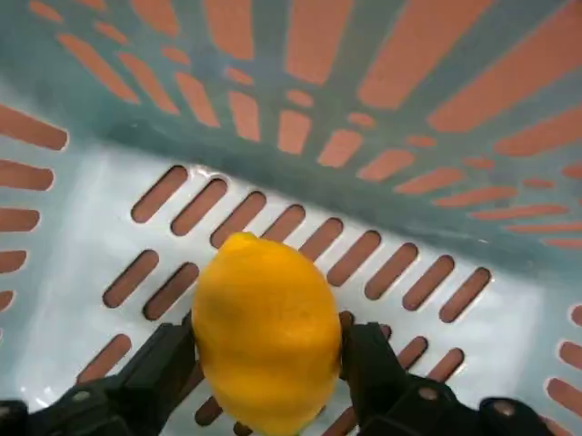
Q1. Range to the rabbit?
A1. not in the image

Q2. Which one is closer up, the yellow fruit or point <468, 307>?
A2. the yellow fruit

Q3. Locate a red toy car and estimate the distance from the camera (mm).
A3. not in view

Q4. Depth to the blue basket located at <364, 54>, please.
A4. 75 millimetres

